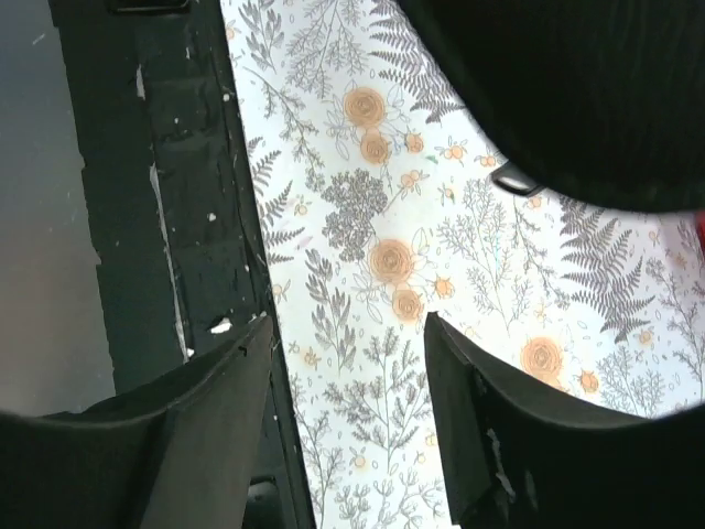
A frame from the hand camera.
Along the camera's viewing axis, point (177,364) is 0.343 metres out.
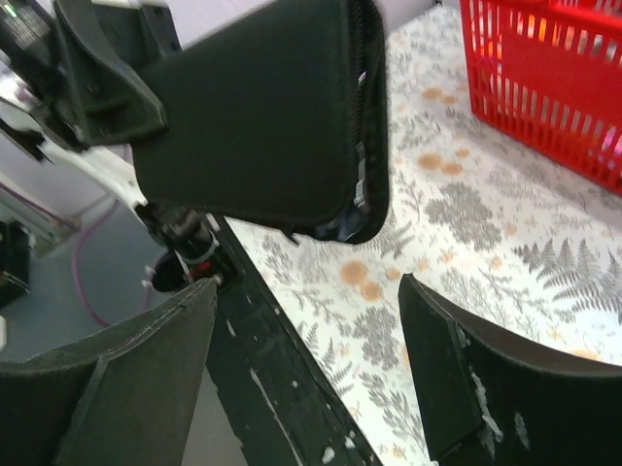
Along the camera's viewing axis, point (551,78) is 0.468 metres out.
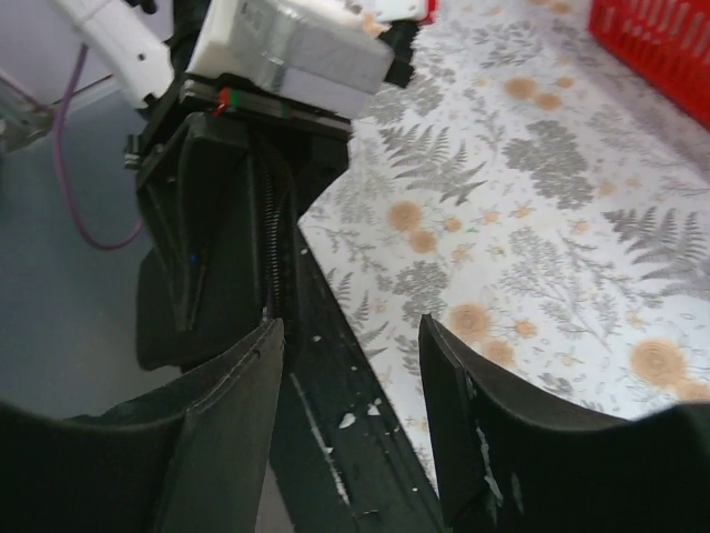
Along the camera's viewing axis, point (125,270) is 0.552 metres out.
